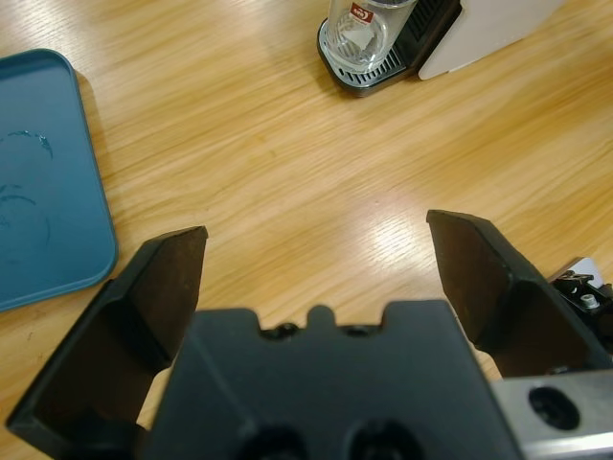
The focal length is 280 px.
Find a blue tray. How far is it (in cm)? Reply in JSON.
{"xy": [58, 244], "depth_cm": 26.2}
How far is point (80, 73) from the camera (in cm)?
27.7
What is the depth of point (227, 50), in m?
0.298
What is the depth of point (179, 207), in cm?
28.2
